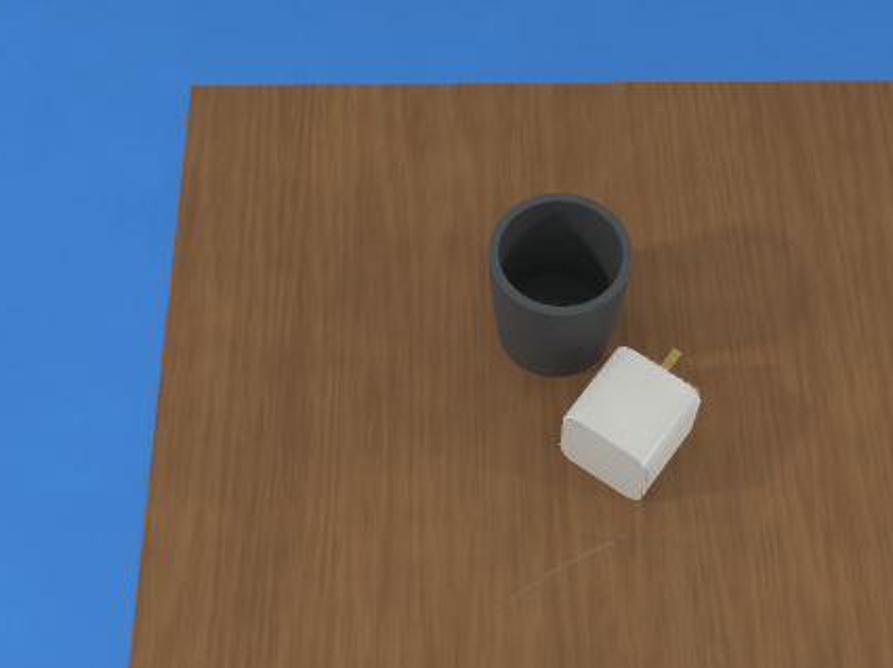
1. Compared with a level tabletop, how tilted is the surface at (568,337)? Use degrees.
87
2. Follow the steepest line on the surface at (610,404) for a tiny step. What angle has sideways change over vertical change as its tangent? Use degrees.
90
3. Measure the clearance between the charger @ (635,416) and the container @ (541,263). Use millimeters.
10
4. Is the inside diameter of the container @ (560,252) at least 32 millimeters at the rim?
Yes
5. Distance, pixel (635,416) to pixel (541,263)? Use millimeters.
96
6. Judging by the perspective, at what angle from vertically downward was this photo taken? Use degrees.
29
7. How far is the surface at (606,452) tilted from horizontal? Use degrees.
89
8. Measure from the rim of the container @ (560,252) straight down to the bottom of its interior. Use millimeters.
52
